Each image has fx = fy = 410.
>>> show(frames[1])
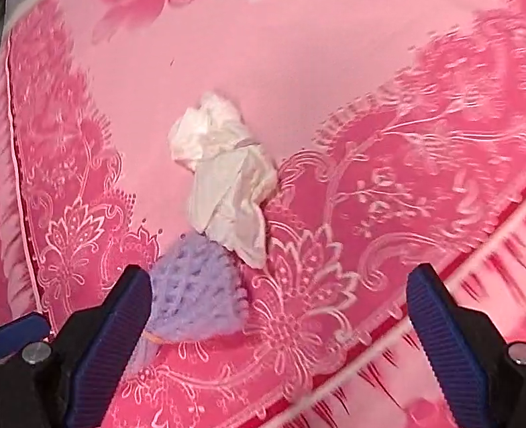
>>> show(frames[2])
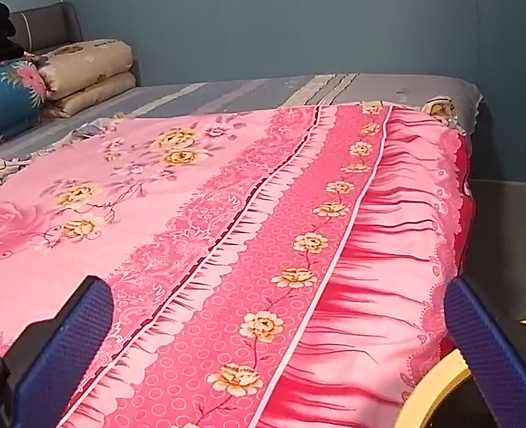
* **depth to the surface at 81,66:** 71 inches.
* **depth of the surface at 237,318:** 19 inches.
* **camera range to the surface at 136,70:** 89 inches.
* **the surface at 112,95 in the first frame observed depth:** 15 inches.
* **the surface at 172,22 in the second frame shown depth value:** 78 inches.
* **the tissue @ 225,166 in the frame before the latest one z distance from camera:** 10 inches.
